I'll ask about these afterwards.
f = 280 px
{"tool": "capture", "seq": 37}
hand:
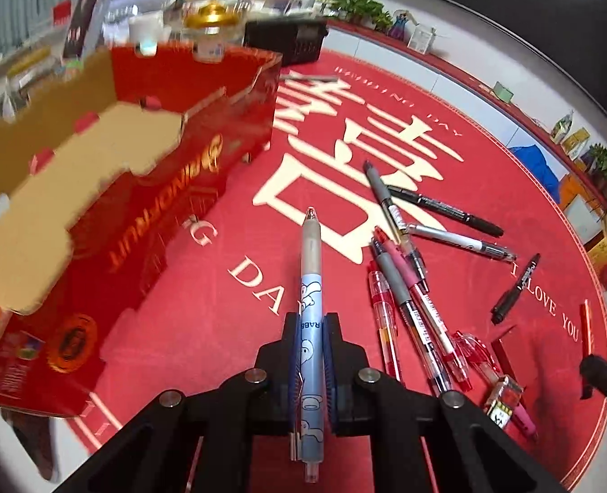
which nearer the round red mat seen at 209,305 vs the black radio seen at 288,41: round red mat
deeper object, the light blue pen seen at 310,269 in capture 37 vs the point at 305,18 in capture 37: point at 305,18 in capture 37
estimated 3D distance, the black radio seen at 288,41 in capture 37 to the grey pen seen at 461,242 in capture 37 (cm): 39
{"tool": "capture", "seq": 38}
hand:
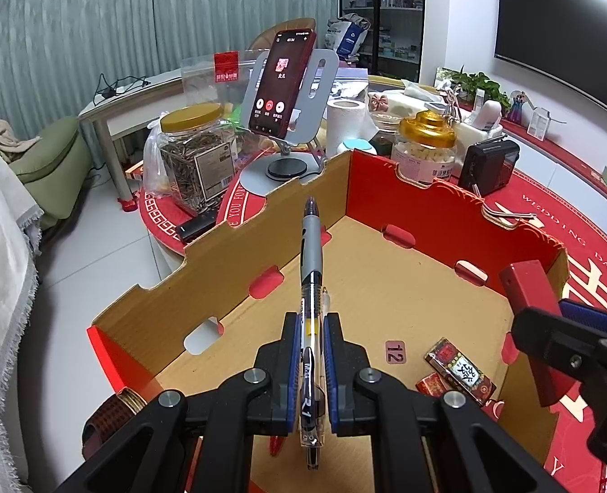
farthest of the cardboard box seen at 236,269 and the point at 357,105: point at 357,105
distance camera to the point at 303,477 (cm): 14
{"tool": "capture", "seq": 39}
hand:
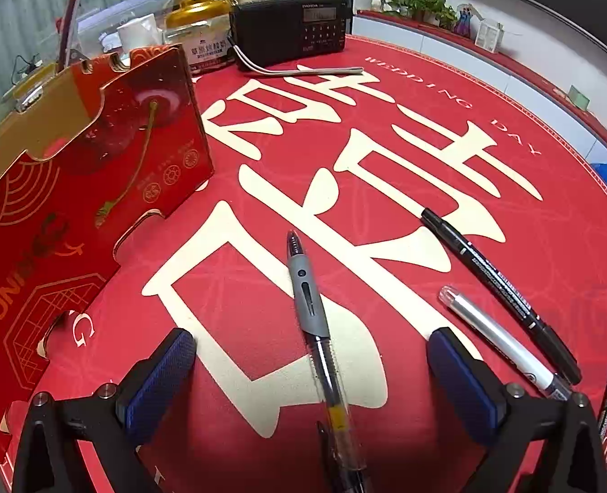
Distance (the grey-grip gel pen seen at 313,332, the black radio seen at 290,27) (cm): 34
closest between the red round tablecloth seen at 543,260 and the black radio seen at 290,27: red round tablecloth
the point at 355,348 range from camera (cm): 11
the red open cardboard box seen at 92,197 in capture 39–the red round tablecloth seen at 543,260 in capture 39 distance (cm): 26
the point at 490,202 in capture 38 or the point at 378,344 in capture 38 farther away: point at 490,202 in capture 38
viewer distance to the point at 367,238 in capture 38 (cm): 31
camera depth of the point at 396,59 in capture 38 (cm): 175
